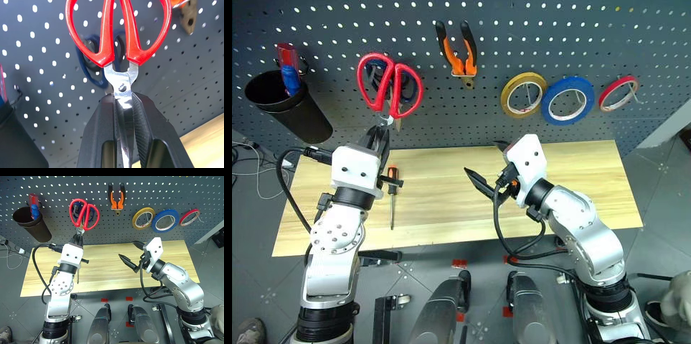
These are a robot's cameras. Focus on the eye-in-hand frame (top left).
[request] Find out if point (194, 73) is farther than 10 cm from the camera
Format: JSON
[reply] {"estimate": true}
